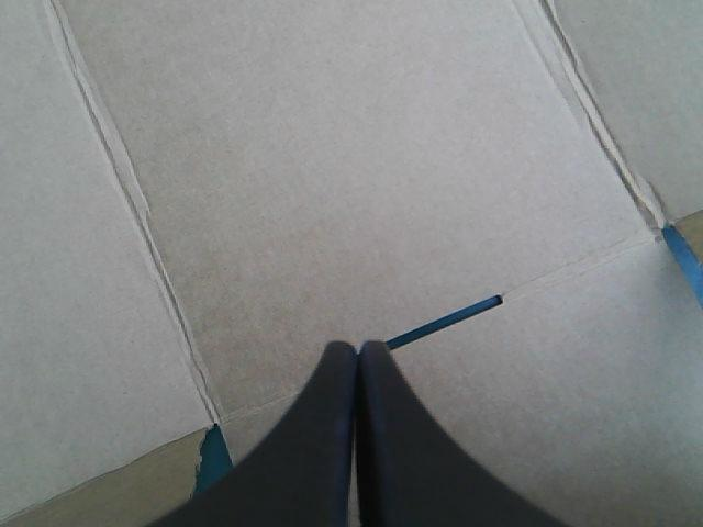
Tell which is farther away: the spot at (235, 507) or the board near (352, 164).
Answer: My answer is the board near (352, 164).
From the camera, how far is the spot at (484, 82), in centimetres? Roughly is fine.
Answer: Roughly 21 centimetres from the viewpoint.
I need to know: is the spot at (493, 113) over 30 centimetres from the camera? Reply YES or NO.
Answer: NO
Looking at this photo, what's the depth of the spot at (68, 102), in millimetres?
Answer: It's 226 millimetres away.
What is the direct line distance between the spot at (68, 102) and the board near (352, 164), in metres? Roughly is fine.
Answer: I'd say 0.12 metres.
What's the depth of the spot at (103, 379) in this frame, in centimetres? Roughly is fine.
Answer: Somewhere near 22 centimetres.
